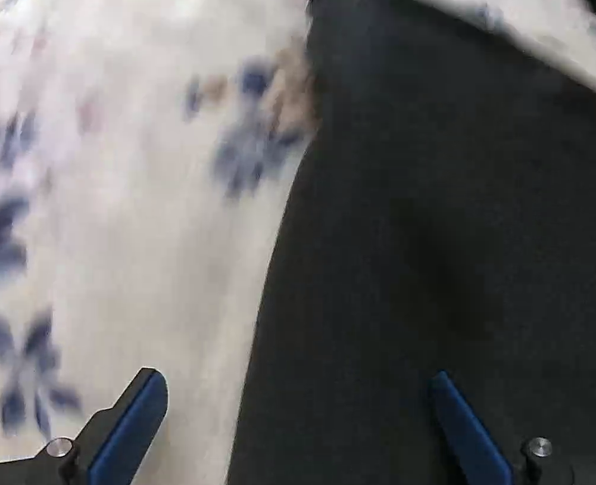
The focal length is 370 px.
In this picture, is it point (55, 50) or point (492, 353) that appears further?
point (55, 50)

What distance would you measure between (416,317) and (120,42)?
201 millimetres

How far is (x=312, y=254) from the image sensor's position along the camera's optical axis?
12.0 cm

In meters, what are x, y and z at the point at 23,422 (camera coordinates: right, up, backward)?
(-0.099, -0.062, -0.094)

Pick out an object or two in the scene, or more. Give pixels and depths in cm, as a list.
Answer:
- dark garment (473,233): 12.6 cm
- patterned blanket (86,133): 14.0 cm

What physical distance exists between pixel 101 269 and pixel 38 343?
0.038 metres

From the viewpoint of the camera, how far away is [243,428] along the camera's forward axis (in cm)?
10.3

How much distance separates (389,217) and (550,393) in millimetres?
93

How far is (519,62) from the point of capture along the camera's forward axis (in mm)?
169

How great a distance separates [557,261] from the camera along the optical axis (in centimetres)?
12.9

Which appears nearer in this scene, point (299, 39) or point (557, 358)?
point (557, 358)

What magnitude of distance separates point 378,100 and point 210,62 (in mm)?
82

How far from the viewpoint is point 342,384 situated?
4.17 inches

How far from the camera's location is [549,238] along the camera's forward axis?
13.2 cm

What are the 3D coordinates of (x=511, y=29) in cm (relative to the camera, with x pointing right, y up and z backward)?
(15.7, 16.2, -20.8)

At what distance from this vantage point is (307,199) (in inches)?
5.08

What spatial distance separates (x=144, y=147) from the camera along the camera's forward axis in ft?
0.453
